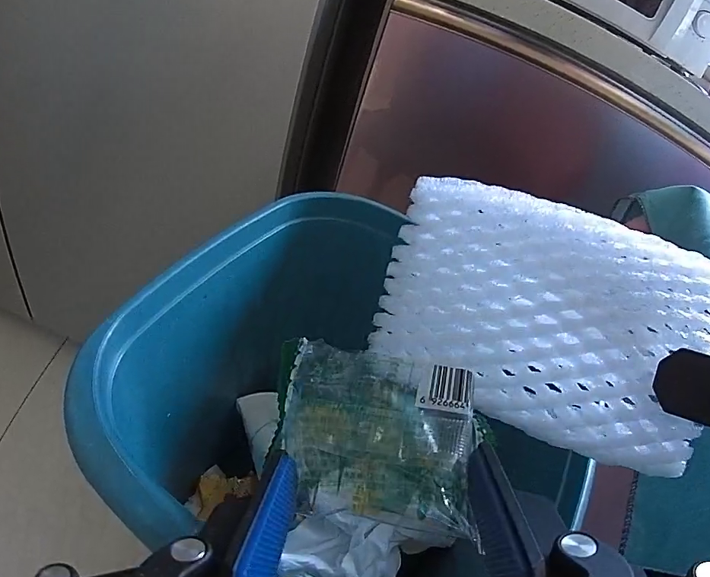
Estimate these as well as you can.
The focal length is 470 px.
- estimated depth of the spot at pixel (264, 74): 42.3 centimetres
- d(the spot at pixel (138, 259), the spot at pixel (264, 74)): 33.1 centimetres
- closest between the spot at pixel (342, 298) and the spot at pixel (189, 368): the spot at pixel (189, 368)
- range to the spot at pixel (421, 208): 14.9 centimetres
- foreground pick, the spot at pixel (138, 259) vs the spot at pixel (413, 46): the spot at pixel (413, 46)
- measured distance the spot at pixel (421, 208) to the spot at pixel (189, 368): 13.9 centimetres
